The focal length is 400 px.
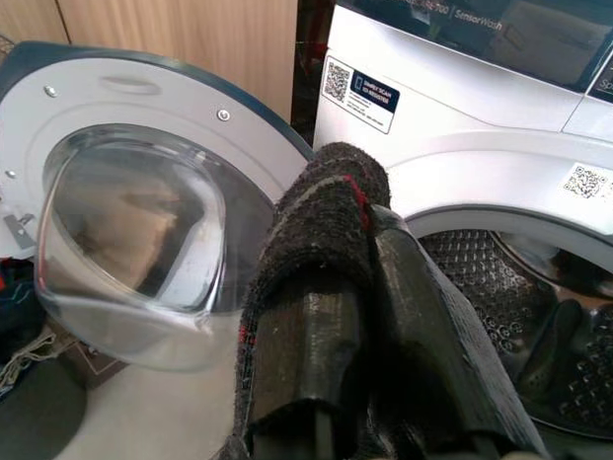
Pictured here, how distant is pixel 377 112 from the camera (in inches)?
14.34

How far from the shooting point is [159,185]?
0.415 metres

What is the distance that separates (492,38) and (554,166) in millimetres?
99

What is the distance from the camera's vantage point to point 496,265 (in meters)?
0.708

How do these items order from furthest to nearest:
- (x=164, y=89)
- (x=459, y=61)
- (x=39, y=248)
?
(x=39, y=248), (x=164, y=89), (x=459, y=61)

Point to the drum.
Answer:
(561, 339)

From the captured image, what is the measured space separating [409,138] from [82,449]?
0.837 metres

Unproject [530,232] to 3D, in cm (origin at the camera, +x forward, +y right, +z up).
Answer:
(32.5, 18.2, -0.2)

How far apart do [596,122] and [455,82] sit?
0.096 metres

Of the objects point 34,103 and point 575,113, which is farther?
point 34,103

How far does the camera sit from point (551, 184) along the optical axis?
0.293m

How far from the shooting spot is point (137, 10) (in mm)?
830

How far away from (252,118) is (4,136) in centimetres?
30.8

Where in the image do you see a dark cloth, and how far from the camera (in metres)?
(324, 220), 0.065 metres

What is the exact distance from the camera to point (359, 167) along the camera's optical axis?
0.099 meters

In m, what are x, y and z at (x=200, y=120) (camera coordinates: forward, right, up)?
(0.382, -0.102, 0.105)

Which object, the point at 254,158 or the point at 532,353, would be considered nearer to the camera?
the point at 254,158

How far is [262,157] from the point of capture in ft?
1.296

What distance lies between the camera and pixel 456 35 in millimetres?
288
